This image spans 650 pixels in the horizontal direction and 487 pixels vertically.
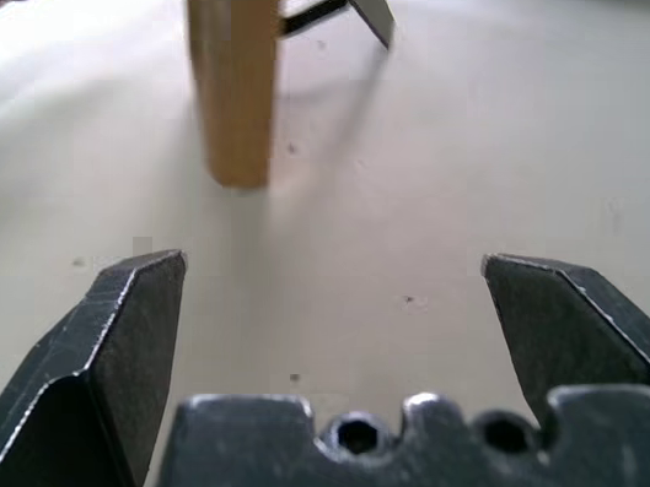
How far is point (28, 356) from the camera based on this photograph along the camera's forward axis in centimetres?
5.9

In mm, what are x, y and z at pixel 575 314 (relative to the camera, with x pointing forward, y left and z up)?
(74, -38, -11)

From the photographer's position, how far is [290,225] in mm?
185

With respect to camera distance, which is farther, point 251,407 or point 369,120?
point 369,120

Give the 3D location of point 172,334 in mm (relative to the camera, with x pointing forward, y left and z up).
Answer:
(92, 29, -18)

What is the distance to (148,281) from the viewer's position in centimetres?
7.9

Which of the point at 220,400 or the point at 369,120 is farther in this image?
the point at 369,120

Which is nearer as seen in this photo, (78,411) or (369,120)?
(78,411)

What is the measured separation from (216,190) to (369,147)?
2.60 inches

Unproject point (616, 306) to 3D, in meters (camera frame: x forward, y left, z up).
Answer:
(0.071, -0.042, -0.009)

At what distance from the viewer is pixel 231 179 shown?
0.651 feet

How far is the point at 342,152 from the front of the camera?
0.202 m

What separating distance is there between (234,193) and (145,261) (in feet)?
0.393

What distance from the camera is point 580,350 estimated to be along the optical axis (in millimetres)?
74

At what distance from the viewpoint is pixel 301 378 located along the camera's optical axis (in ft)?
0.446

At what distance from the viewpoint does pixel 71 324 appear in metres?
0.064

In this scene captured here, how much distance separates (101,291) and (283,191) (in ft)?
0.428

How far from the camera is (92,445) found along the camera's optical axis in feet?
0.199

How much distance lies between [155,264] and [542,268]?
0.067 meters
